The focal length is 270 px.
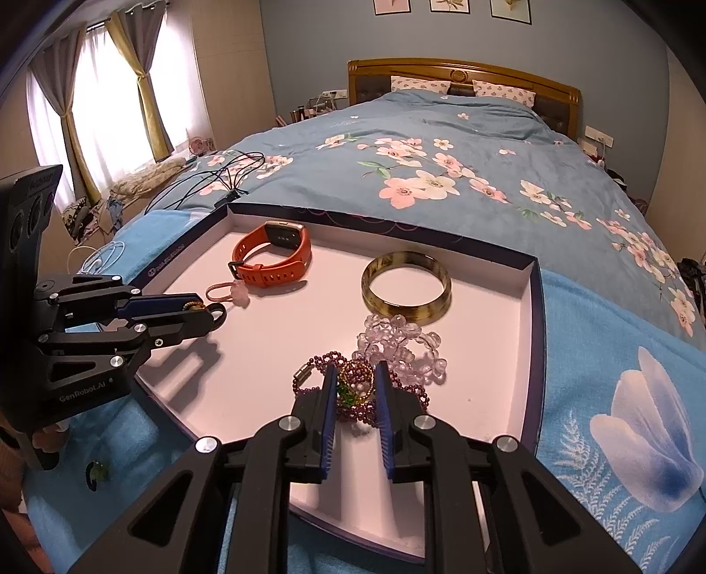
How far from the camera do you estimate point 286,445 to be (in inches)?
2.73

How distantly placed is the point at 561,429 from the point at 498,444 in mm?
87

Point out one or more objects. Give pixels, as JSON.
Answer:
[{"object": "black ring", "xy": [219, 314]}, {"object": "purple bead bracelet", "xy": [412, 387]}]

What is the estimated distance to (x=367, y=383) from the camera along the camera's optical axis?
132 millimetres

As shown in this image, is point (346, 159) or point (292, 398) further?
point (346, 159)

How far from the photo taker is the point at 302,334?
166mm

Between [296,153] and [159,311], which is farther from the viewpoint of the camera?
[296,153]

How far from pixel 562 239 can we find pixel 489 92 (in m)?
1.587

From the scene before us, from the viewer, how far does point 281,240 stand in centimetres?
22.4

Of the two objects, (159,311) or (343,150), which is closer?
(159,311)

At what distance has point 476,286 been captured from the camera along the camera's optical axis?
0.181 metres

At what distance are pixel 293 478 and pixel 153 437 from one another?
0.125 meters

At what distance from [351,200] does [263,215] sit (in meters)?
0.197

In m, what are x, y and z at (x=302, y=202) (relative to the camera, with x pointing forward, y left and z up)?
(0.425, 0.086, 0.174)

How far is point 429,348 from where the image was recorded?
5.59 inches

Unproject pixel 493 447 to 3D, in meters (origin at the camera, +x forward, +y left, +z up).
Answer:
(0.063, -0.040, -0.041)

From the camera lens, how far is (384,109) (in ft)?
4.032

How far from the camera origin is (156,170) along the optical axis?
1489 mm
